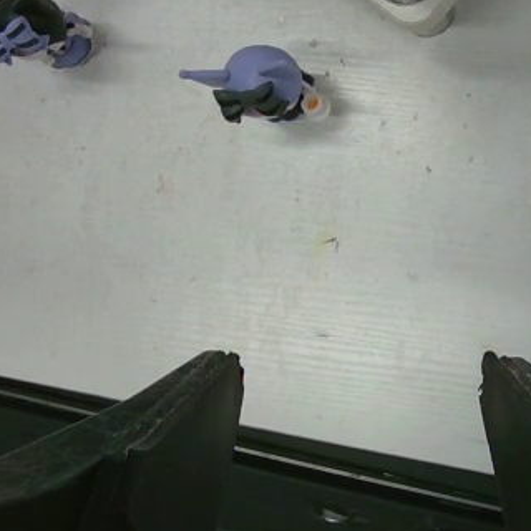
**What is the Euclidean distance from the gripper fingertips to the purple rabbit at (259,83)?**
approx. 7 in

